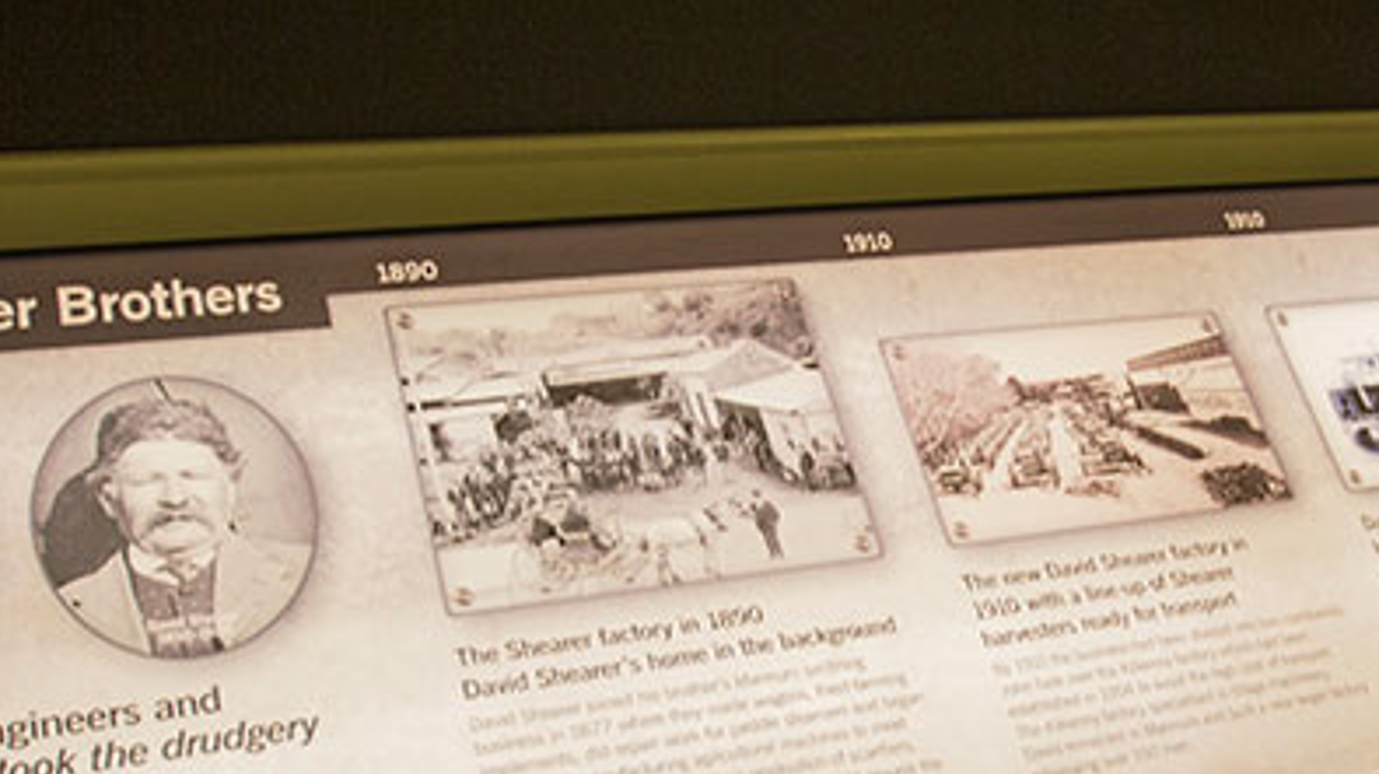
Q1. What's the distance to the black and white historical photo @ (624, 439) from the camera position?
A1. 118 cm

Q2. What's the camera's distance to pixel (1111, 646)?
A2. 121 cm

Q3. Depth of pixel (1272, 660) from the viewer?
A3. 125 cm

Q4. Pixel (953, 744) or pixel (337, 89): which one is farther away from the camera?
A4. Pixel (337, 89)

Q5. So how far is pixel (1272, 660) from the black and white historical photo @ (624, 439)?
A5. 41 cm

